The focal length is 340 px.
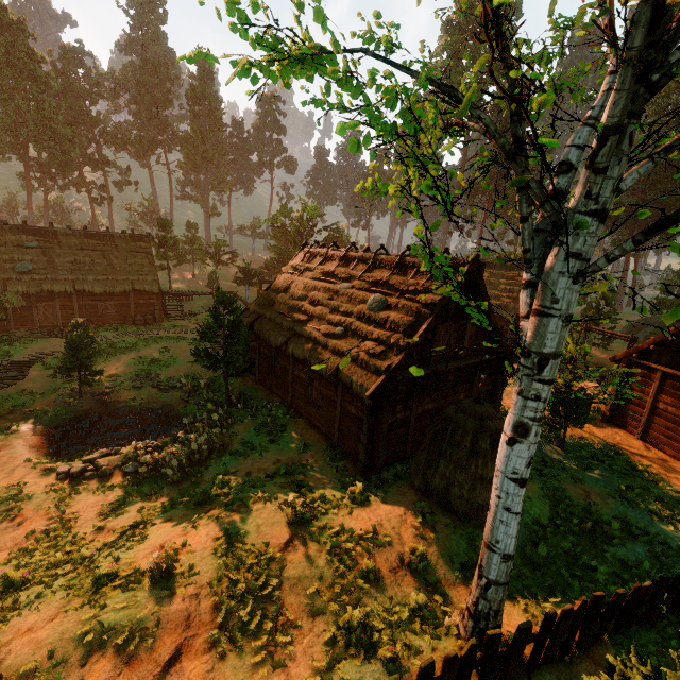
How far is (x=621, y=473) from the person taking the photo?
13.8 metres

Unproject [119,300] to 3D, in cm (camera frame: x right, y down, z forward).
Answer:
(-1934, -350, 2983)

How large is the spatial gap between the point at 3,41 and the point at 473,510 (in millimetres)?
64596

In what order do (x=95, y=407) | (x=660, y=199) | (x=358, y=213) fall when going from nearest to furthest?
(x=95, y=407) < (x=660, y=199) < (x=358, y=213)

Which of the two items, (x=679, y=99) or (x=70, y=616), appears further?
(x=679, y=99)

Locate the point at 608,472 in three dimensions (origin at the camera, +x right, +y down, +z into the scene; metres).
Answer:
(10.89, 5.37, 13.80)

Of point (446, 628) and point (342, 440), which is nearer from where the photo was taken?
point (446, 628)

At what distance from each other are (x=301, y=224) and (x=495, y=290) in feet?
88.1

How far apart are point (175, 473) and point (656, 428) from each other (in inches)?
838

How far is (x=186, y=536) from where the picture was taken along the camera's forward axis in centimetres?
863

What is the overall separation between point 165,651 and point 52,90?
63.0m

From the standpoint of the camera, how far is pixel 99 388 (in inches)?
771

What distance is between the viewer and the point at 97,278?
28.5 metres

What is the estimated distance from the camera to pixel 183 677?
5688 millimetres

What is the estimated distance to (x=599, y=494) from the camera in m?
12.5

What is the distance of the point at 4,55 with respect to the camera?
3928 cm

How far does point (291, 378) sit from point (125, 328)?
20.0 m

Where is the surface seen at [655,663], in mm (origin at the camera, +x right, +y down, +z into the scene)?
(6269, 6438, 6766)

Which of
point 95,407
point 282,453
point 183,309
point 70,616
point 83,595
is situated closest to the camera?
point 70,616

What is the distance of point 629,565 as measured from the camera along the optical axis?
9.30m

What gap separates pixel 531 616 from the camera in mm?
7281

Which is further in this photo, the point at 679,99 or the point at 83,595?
the point at 679,99

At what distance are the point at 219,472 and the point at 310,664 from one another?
8037mm
